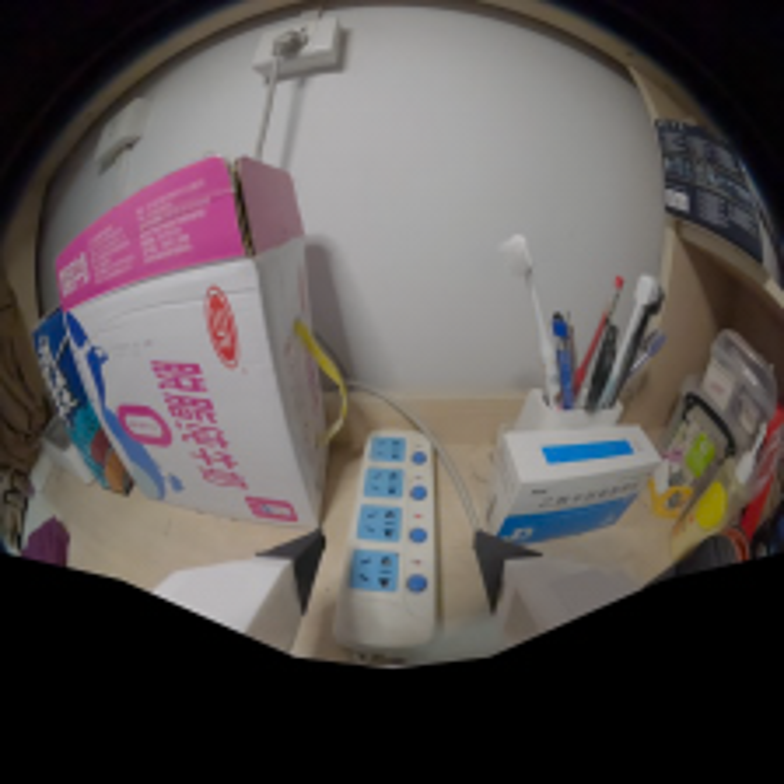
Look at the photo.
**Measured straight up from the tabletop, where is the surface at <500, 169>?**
0.295 metres

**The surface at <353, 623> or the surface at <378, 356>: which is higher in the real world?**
the surface at <378, 356>

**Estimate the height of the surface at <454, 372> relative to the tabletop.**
0.052 metres

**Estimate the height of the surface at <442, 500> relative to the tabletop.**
0.000 metres

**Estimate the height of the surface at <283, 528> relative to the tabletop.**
0.000 metres

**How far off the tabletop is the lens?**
0.241 metres

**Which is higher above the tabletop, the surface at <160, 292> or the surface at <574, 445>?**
the surface at <160, 292>

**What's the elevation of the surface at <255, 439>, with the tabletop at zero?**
0.110 metres

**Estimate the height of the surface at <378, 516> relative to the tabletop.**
0.034 metres

